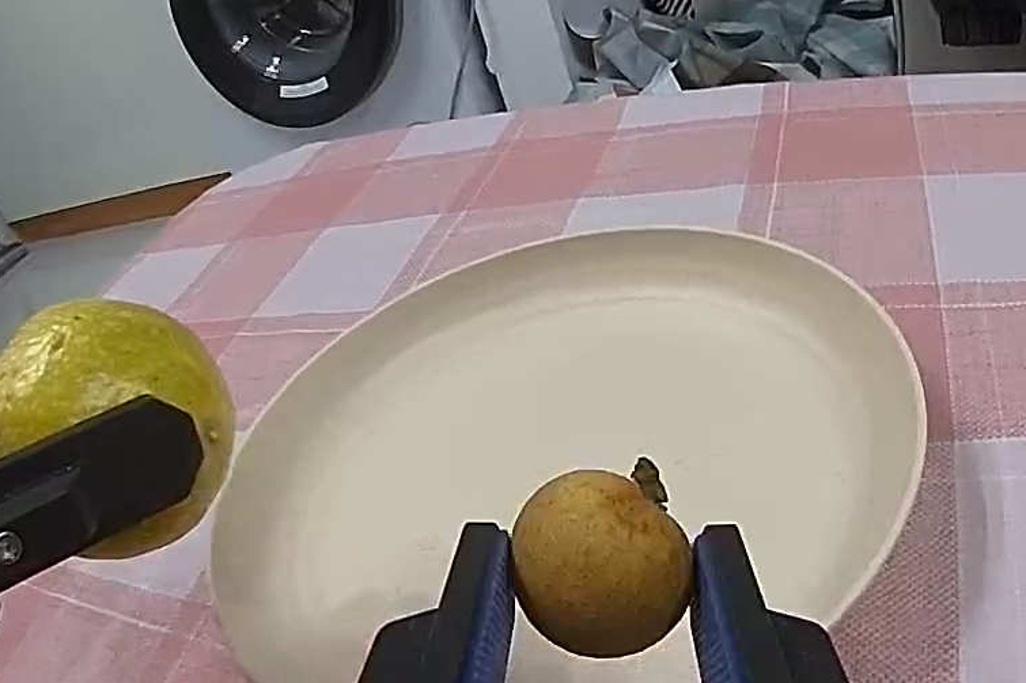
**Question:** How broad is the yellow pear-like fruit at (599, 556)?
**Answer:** 1.0 inches

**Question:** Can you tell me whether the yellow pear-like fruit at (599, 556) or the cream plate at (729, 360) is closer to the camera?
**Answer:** the yellow pear-like fruit

